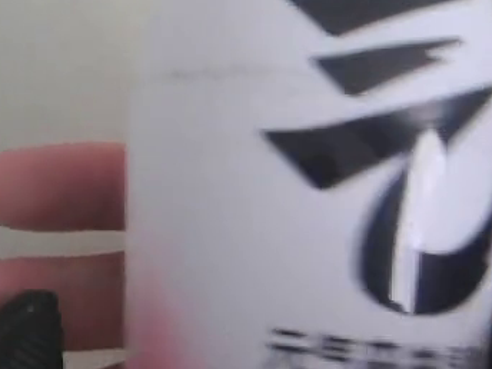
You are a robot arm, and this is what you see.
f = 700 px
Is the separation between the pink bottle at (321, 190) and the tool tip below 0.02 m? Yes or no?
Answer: no
